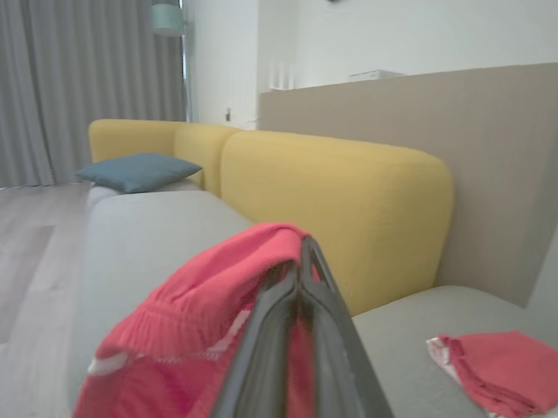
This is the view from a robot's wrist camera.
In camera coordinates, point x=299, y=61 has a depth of 72.2 in.
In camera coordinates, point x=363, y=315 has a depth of 22.5 in.
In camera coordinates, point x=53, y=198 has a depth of 98.5 in.
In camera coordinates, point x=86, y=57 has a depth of 114.9 in.
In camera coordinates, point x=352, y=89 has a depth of 43.2 in.
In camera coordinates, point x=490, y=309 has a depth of 22.3 in.
